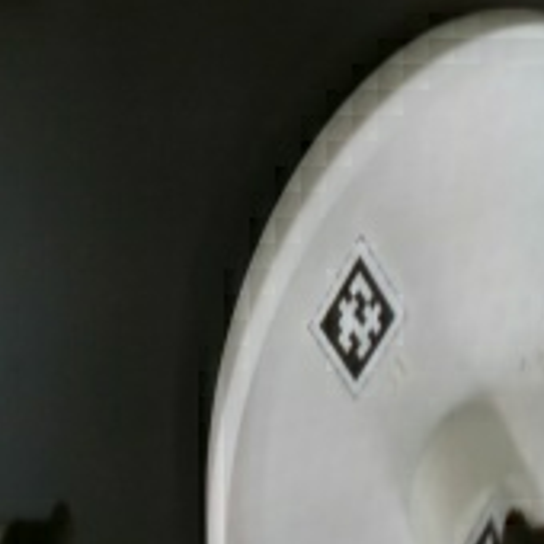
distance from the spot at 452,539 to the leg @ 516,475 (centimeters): 2.5
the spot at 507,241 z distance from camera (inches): 7.2
